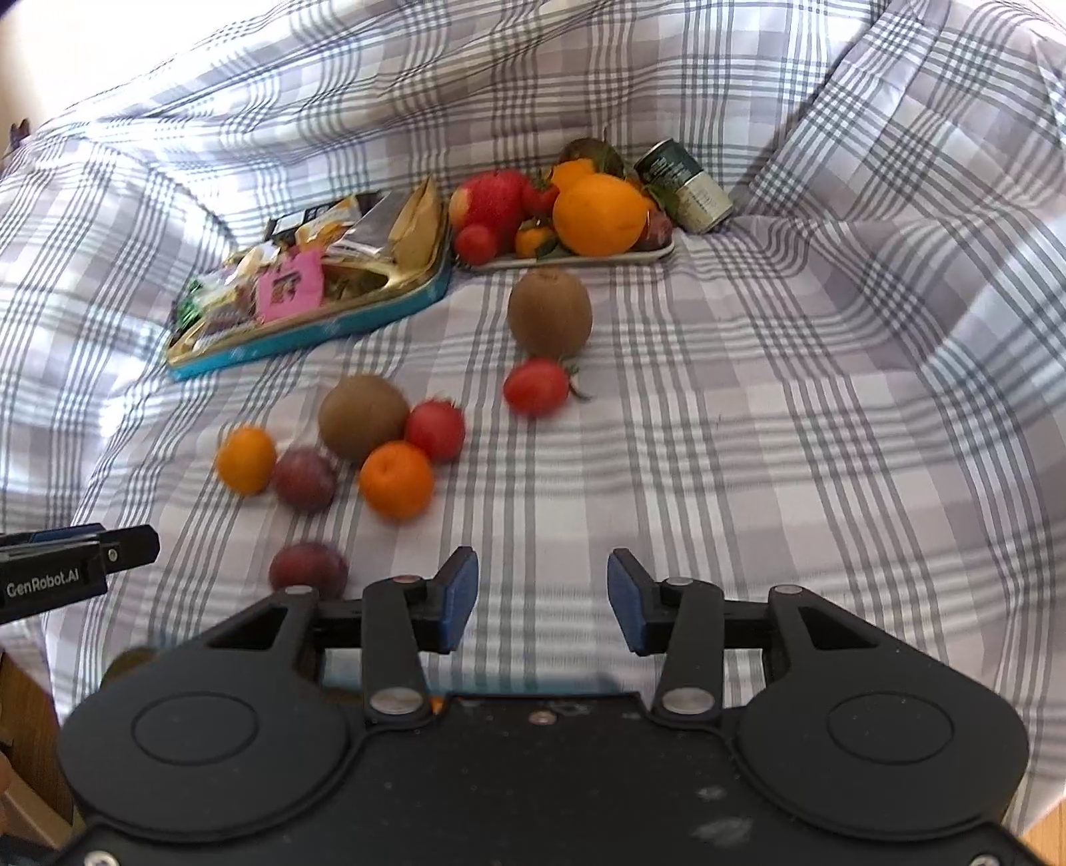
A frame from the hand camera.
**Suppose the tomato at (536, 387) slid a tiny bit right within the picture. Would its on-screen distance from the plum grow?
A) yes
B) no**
A) yes

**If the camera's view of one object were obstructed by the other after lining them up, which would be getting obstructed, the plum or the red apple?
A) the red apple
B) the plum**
A) the red apple

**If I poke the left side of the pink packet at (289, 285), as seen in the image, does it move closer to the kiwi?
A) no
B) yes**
B) yes

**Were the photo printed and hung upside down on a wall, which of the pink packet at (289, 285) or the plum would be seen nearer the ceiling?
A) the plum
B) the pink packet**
A) the plum

